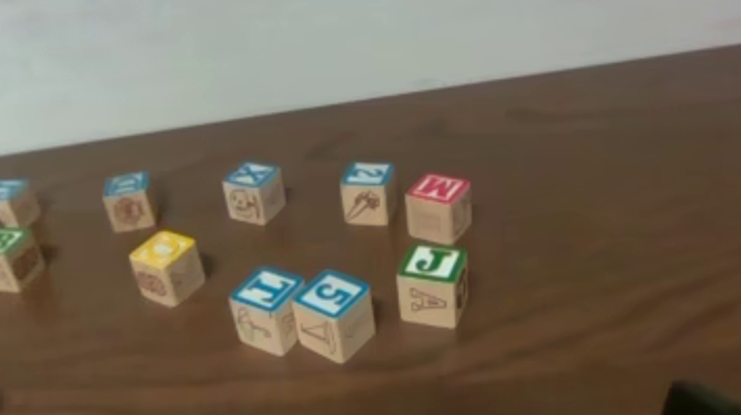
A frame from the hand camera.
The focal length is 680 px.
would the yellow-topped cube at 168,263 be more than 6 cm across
Nope.
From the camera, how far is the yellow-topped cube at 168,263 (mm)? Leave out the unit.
385
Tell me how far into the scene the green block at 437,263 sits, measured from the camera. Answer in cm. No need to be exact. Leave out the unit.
34
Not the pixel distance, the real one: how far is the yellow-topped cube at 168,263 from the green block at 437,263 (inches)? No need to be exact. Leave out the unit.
6
